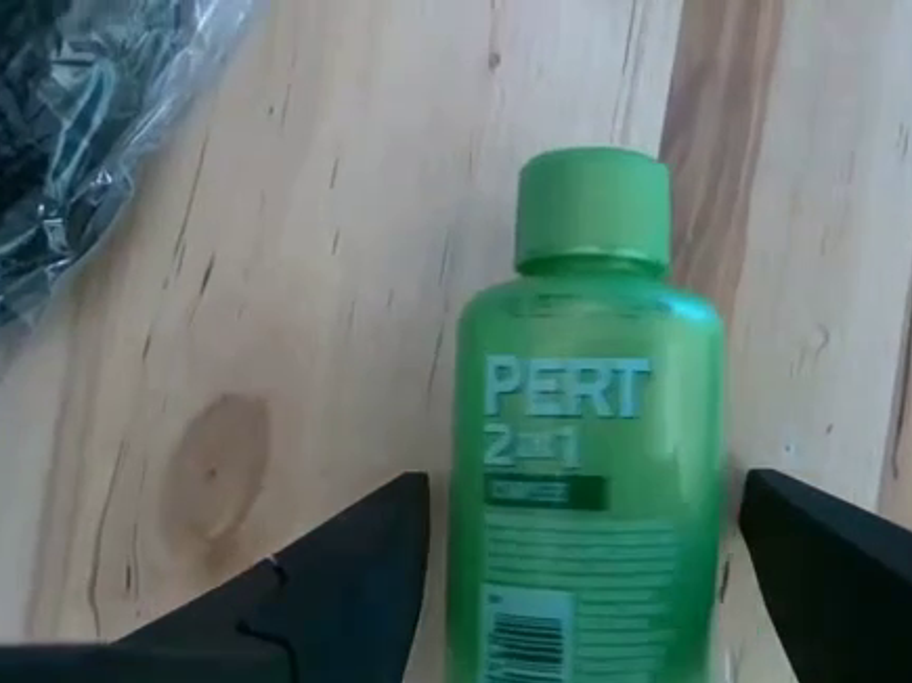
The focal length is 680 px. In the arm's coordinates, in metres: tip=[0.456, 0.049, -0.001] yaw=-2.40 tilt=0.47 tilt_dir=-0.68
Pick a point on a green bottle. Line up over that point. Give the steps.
Green bottle: at (590, 346)
Where the gripper would land: (601, 491)
Error right in the picture ≈ -0.002 m
Error up in the picture ≈ 0.019 m
Picture right, in the arm's axes = (cos(yaw), sin(yaw)) = (cos(-2.40), sin(-2.40)) = (-0.737, -0.675)
Picture up, in the arm's axes = (-sin(yaw), cos(yaw)) = (0.675, -0.737)
Move = error right * picture right + error up * picture up = -0.002 * (-0.737, -0.675) + 0.019 * (0.675, -0.737) = (0.014, -0.013) m
Target = tip + move = (0.456, 0.049) + (0.014, -0.013) = (0.470, 0.036) m
Distance to move = sqrt(0.014^2 + (-0.013)^2) = 0.019 m
Lined up already (within 0.02 m)? 0.019 < 0.02, so yes
